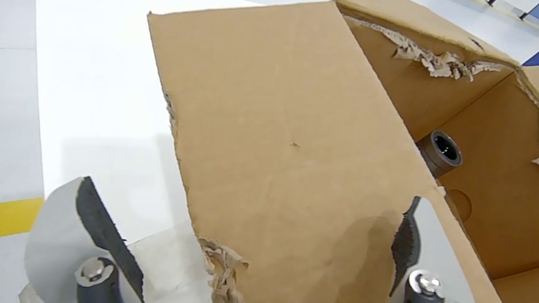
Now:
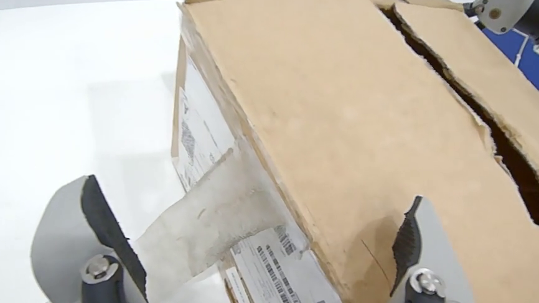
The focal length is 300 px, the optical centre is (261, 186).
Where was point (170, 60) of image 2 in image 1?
hidden
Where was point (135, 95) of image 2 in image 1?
hidden
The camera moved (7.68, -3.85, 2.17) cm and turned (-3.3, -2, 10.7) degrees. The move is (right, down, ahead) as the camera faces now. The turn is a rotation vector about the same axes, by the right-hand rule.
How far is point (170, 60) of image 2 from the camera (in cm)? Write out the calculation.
In image 1: hidden, so can't triangulate
Depth ≈ 36.6 cm
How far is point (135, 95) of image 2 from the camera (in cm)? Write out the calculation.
In image 1: hidden, so can't triangulate
Depth ≈ 32.5 cm
